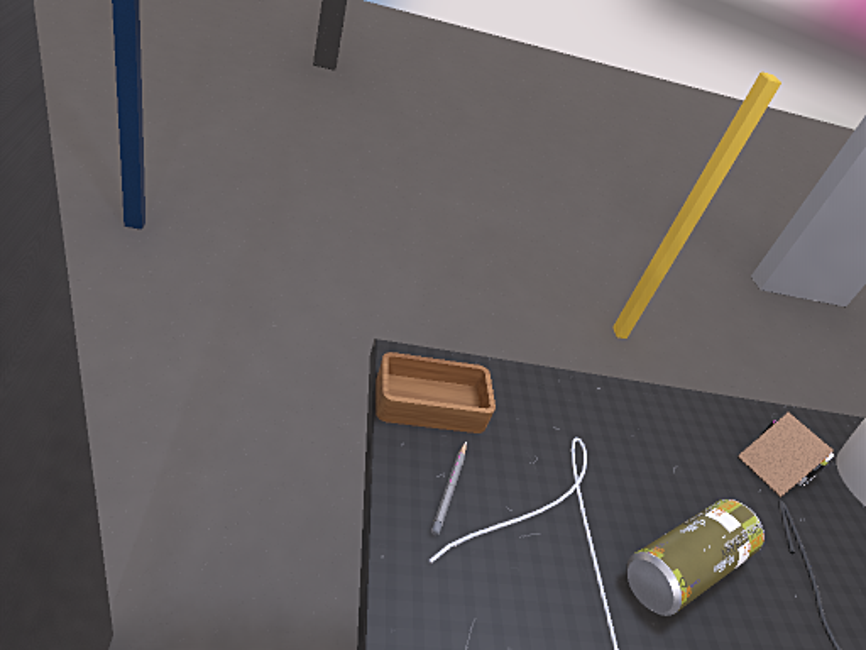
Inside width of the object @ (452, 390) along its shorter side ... 2.1 in
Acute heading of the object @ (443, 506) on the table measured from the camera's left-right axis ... 73°
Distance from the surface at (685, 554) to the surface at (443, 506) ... 8.0 in
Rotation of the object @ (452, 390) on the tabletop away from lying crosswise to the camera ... 3°
